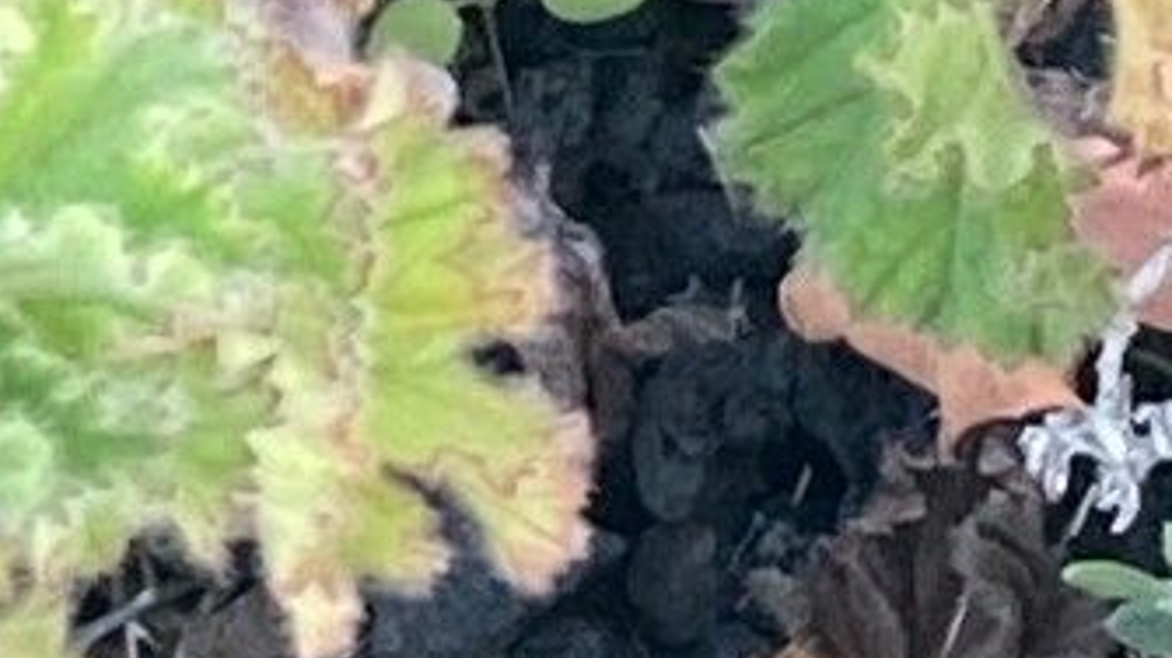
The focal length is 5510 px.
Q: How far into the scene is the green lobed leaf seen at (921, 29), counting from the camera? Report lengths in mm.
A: 645 mm
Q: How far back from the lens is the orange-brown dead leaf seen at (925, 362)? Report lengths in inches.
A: 28.9 in
